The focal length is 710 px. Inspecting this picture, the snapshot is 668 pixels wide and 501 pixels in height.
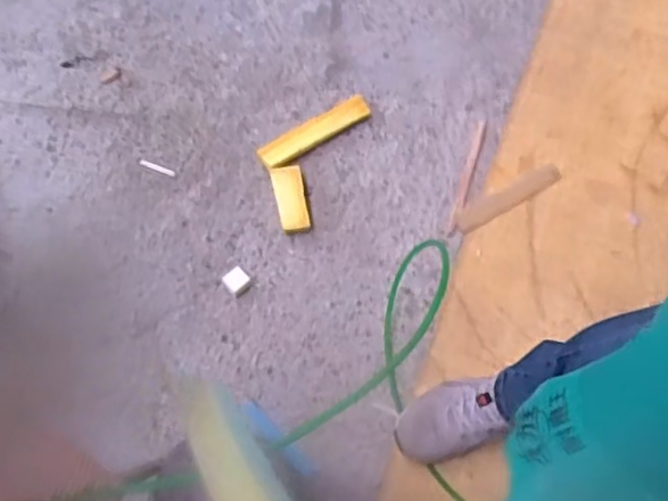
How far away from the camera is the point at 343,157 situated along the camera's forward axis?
1.20 metres

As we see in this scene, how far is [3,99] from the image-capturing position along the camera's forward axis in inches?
46.13

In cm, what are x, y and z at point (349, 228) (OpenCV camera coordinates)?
(2.6, -3.7, 116.8)

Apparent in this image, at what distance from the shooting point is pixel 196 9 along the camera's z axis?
4.114 ft

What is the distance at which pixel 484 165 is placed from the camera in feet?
4.05

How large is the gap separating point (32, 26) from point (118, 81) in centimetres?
19.2

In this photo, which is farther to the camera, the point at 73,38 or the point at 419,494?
the point at 73,38

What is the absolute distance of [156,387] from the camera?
1060 millimetres

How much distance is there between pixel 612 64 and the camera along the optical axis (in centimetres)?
131.7

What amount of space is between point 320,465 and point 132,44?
30.43 inches

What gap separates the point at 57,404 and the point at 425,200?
661 mm

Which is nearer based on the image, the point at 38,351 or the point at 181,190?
the point at 38,351

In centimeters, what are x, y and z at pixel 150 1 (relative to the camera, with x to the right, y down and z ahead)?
(-32.8, -44.5, 126.4)

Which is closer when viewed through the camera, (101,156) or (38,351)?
(38,351)

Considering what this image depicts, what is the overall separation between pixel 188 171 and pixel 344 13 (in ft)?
1.34

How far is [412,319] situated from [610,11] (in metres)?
0.72

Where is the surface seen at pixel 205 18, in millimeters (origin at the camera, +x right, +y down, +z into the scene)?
(-227, -410, 1249)

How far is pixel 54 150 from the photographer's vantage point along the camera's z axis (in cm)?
115.8

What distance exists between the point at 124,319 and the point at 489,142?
685 millimetres

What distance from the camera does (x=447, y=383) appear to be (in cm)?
113.4

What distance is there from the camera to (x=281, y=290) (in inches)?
44.77
